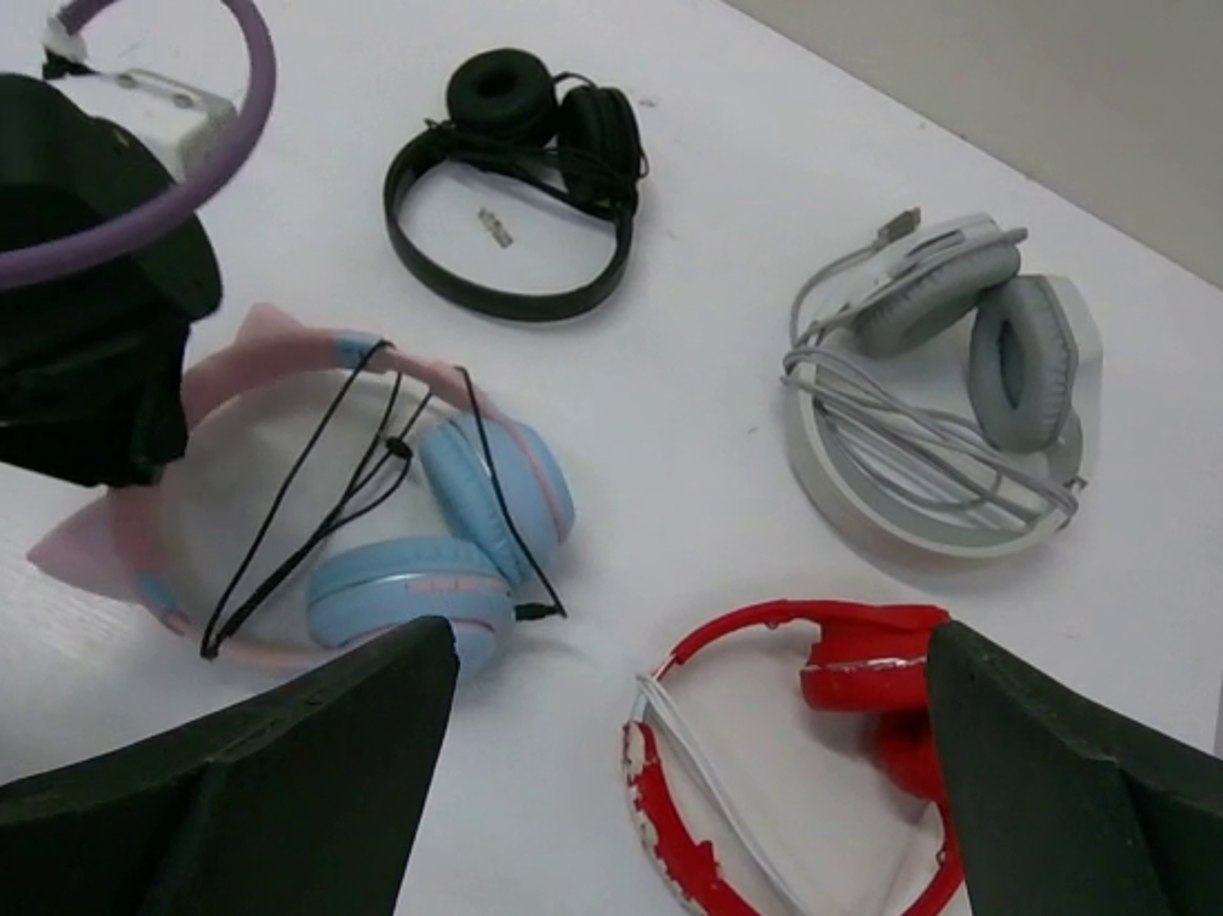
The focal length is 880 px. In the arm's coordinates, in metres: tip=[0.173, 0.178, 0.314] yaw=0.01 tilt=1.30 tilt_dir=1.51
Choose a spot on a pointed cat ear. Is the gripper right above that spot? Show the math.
Pointed cat ear: at (74, 554)
Going straight down, the gripper lands at: (557, 817)
Offset right in the picture ≈ -0.231 m
Offset up in the picture ≈ 0.107 m
Picture right, in the arm's axes = (cos(yaw), sin(yaw)) = (cos(0.01), sin(0.01)) = (1.000, 0.010)
Picture up, in the arm's axes = (-sin(yaw), cos(yaw)) = (-0.010, 1.000)
Move = offset right * picture right + offset up * picture up = -0.231 * (1.000, 0.010) + 0.107 * (-0.010, 1.000) = (-0.232, 0.105) m
New position = tip + move = (0.173, 0.178) + (-0.232, 0.105) = (-0.059, 0.283) m
Distance to move = sqrt((-0.232)^2 + 0.105^2) = 0.255 m
Lined up (within 0.02 m)? 0.255 >= 0.02, so no
